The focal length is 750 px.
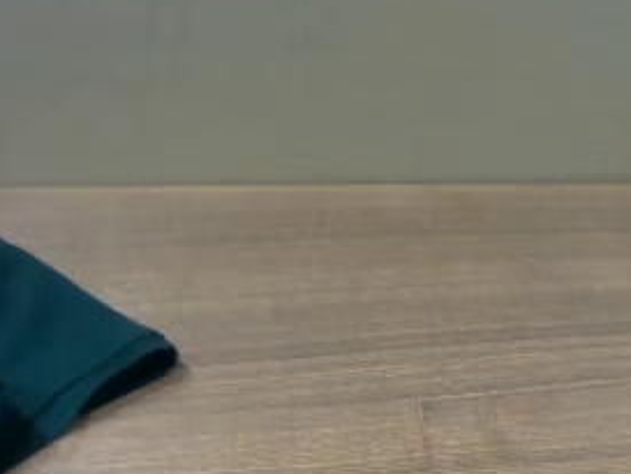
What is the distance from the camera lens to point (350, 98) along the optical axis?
1.946ft

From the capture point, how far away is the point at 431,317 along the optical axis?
452mm

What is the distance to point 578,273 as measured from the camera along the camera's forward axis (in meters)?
0.498

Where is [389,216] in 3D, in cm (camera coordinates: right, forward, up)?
(5.8, 57.3, 1.6)

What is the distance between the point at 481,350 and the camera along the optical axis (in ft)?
1.385

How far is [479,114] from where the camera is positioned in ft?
1.984

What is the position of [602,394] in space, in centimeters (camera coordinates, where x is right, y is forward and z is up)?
(15.4, 38.4, -8.5)

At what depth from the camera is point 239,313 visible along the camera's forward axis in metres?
0.456

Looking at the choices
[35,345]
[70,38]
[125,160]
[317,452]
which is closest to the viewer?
[317,452]

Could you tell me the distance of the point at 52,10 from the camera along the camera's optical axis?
55.0cm

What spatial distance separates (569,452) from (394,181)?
0.328m

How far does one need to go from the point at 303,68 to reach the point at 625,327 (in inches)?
11.90

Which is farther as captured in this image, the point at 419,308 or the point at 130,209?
the point at 130,209

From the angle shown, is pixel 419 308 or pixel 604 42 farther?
pixel 604 42

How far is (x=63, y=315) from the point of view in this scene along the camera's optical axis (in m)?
0.442

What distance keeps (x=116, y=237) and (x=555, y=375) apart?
1.029 feet

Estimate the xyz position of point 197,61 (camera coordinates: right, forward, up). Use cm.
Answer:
(-8.4, 57.2, 12.8)

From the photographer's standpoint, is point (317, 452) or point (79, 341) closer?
point (317, 452)

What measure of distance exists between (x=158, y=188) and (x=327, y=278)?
0.628 feet

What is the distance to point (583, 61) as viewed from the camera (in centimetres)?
58.4

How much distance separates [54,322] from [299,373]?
0.141 meters

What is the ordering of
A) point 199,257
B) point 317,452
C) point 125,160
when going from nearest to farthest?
point 317,452, point 199,257, point 125,160

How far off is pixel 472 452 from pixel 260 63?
34.3 cm
